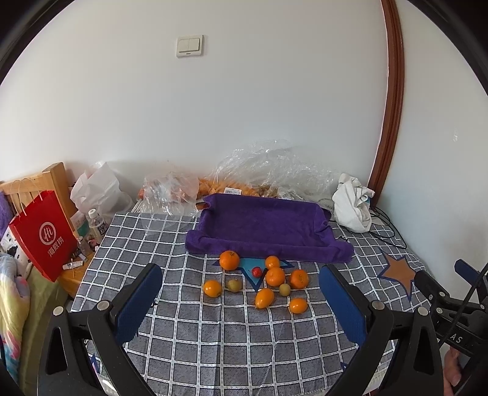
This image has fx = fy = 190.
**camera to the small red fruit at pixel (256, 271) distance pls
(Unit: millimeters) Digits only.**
367

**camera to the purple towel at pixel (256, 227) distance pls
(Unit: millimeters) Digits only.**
503

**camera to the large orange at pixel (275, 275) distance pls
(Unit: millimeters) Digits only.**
345

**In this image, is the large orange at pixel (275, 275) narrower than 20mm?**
no

